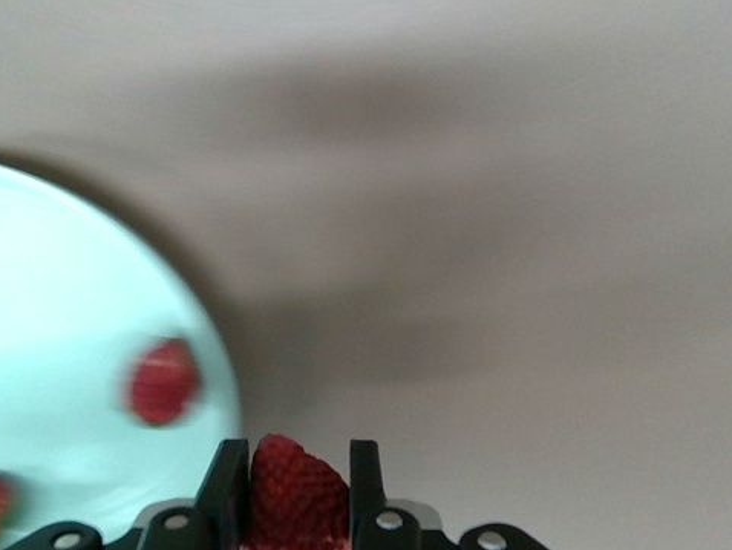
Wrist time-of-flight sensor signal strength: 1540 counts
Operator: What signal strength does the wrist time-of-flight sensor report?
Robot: 1540 counts
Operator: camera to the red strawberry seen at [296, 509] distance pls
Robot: Roughly 14.1 cm from the viewpoint.
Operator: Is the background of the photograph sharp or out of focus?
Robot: Blurred and out of focus
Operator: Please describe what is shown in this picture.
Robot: A black two-fingered gripper holds a red, strawberry-like object above a pale grey surface, beside a light turquoise round item on which similar red objects rest.
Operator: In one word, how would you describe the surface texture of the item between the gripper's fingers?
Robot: Bumpy
